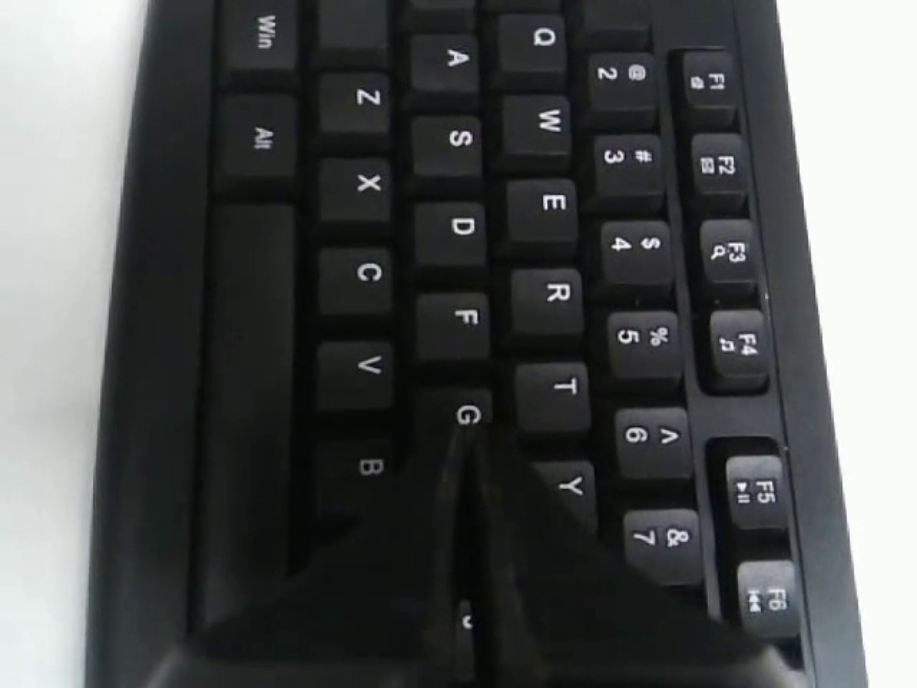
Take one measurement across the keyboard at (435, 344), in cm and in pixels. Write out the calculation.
Physical span ≈ 14.4 cm
Opposite edges: (109, 344), (820, 344)
Span in the image = 820 − 109 = 711 px
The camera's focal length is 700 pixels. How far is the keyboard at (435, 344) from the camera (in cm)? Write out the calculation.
Depth = focal length × physical span ÷ span in the image = 700 × 14.4 ÷ 711 = 14.2 cm
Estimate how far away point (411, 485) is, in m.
0.09
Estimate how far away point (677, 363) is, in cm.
14.0
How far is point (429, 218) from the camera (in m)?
0.14
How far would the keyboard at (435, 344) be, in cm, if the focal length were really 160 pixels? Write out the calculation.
Depth = focal length × physical span ÷ span in the image = 160 × 14.4 ÷ 711 = 3.2 cm
